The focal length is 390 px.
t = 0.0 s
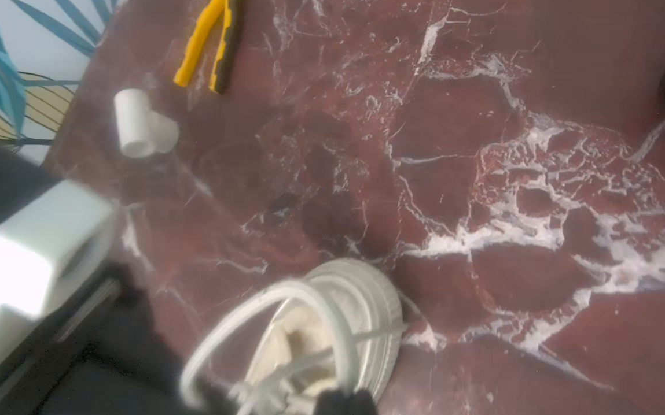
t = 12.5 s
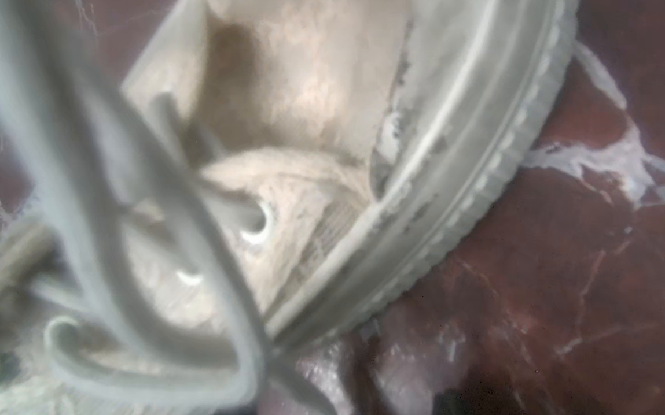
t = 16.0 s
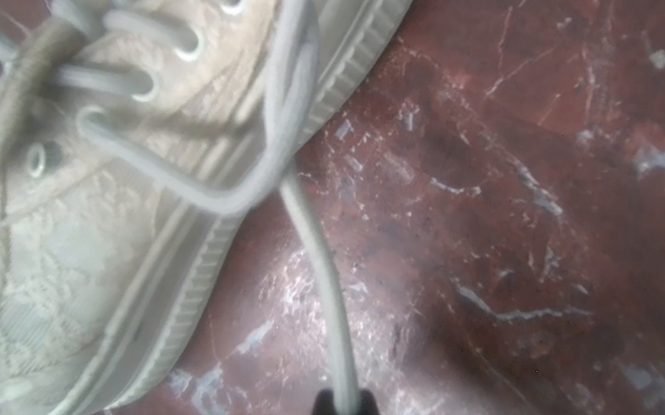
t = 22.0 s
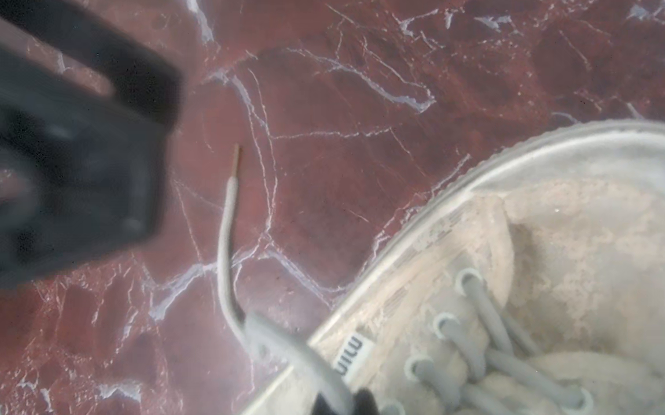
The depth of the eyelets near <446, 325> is 126 mm.
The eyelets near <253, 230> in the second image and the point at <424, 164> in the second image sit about 36 mm from each other.
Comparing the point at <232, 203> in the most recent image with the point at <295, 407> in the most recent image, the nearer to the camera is the point at <295, 407> in the most recent image.
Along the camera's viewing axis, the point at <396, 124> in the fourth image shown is 196 mm out.
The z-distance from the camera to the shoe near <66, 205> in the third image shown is 103 mm.
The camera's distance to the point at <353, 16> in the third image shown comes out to 105 mm.
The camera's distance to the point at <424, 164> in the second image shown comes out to 71 mm.
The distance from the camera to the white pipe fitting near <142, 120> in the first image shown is 407 mm.
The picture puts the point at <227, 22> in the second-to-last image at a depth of 99 mm.
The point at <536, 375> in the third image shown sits 119 mm from the camera.
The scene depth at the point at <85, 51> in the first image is 601 mm.
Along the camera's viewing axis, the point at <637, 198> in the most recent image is 115 mm out.
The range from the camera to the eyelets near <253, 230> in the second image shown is 80 mm.
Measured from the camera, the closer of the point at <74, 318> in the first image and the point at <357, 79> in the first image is the point at <74, 318> in the first image.
